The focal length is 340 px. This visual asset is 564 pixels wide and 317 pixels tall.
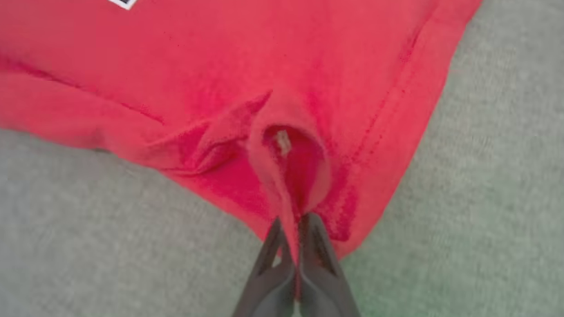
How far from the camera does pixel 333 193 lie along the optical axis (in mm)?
115

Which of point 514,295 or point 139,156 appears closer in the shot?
point 514,295

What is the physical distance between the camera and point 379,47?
0.453ft

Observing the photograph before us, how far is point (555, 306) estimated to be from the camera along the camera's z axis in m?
0.098

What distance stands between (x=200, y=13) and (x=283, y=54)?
0.045 m

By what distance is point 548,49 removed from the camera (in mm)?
139

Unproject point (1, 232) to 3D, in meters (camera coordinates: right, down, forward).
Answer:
(-0.113, 0.030, 0.137)

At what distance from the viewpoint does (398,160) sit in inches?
4.76

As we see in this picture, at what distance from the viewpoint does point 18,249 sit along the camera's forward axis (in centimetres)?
13.3

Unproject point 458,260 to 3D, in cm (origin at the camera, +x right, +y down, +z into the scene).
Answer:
(5.8, 3.3, 10.7)

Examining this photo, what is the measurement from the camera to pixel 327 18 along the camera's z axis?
5.79 inches

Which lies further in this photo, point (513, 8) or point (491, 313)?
point (513, 8)

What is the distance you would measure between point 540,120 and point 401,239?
0.234 ft

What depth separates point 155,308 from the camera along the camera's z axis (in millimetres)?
115

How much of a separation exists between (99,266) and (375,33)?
0.458 ft

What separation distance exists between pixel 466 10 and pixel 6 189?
0.683 ft

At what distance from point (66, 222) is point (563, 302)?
0.583 ft

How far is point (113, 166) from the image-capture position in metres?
0.139

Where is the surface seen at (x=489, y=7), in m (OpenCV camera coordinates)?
(0.091, -0.066, 0.151)

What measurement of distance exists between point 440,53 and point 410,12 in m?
0.022
